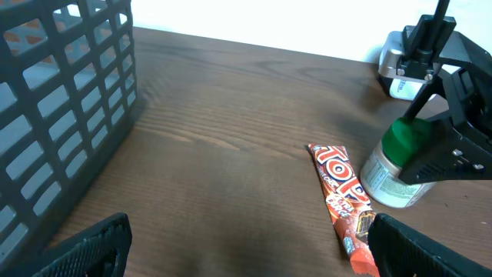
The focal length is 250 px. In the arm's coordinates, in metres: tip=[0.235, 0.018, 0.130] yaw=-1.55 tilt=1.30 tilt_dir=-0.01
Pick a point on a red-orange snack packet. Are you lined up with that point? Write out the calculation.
Red-orange snack packet: pixel (352, 214)
Where the gripper would land if lowered vertically: below the picture
Error right in the picture: about 0.119 m
Error up in the picture: about 0.087 m
Picture right, in the arm's axes = (cos(yaw), sin(yaw)) = (cos(-1.55), sin(-1.55)) = (0.021, -1.000)
Picture up, in the arm's axes = (-sin(yaw), cos(yaw)) = (1.000, 0.021)
Move = error right * picture right + error up * picture up = 0.119 * (0.021, -1.000) + 0.087 * (1.000, 0.021) = (0.089, -0.117) m
Goal = tip + move = (0.235, 0.018) + (0.089, -0.117) = (0.324, -0.099) m
Length of the move = sqrt(0.089^2 + (-0.117)^2) = 0.147 m
Lined up (within 0.02 m)? 0.147 >= 0.02, so no
